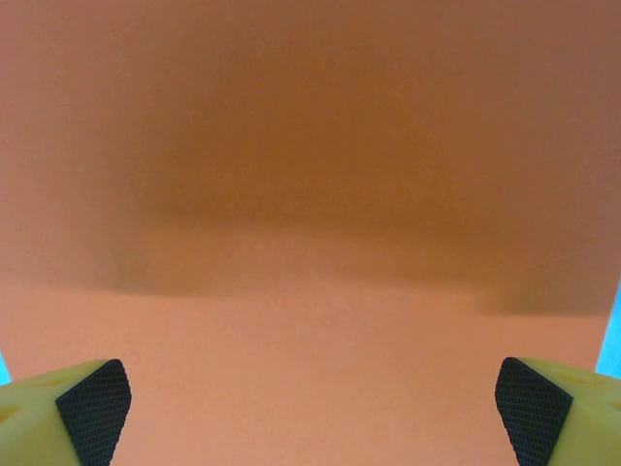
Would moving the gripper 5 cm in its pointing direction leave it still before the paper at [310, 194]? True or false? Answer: False.
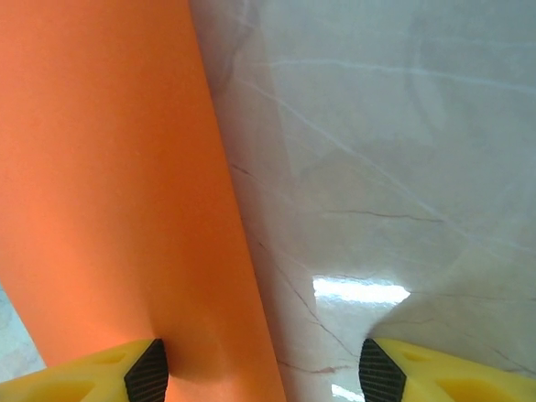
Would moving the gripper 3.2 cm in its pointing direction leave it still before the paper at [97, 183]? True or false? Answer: False.
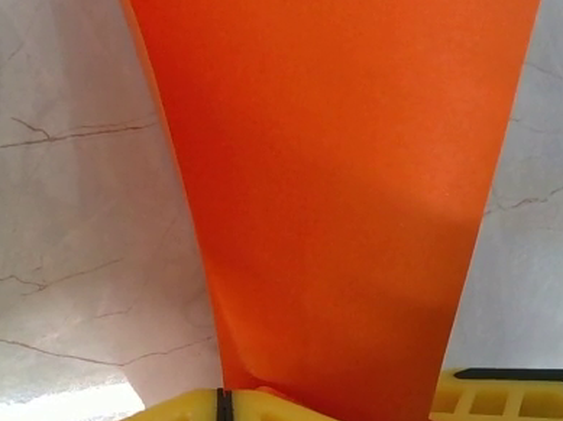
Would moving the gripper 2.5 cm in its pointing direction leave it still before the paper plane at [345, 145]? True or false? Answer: True.
